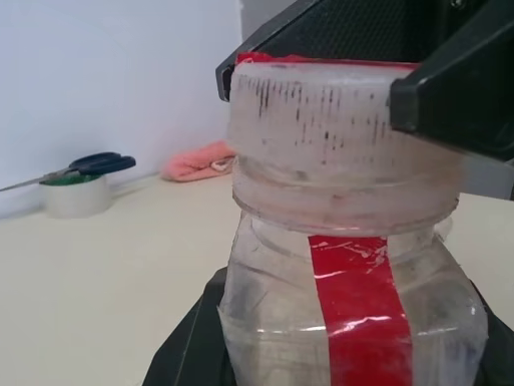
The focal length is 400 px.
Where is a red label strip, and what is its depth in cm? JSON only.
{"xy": [366, 320], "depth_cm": 5.6}
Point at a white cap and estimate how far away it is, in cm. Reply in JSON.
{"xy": [326, 166], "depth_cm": 5.7}
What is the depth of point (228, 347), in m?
0.063
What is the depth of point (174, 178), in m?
0.672
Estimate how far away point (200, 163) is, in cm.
69.6
